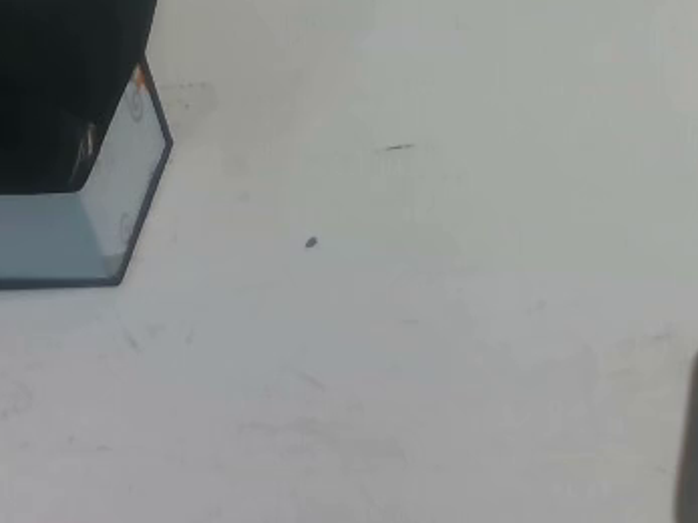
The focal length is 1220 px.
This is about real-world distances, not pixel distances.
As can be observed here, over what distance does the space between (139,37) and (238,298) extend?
0.094 m

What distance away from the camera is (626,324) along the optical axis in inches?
12.19

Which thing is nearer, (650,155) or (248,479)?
(248,479)

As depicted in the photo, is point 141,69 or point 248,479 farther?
point 141,69

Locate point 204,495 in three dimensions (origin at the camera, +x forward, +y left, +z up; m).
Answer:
(0.294, 0.035, -0.056)

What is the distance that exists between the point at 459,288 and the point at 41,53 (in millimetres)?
153

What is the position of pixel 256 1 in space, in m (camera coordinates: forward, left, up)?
(0.465, 0.036, 0.100)

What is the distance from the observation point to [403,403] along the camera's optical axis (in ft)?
0.997

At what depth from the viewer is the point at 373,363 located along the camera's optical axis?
316mm

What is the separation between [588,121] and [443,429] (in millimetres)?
124

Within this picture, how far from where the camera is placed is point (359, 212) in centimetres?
36.2

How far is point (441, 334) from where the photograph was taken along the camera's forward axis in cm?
31.8

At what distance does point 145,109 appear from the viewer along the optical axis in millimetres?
387

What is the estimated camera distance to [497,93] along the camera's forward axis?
0.392m

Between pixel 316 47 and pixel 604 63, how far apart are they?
0.336 ft

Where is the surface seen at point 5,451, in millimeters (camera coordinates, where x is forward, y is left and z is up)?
(318, 89, -49)

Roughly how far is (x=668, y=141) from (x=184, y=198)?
148 millimetres

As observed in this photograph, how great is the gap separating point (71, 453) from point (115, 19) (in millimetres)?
145

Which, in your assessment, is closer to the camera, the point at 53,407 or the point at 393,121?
the point at 53,407

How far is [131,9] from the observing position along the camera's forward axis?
1.268 feet

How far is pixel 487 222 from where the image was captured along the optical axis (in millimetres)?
347
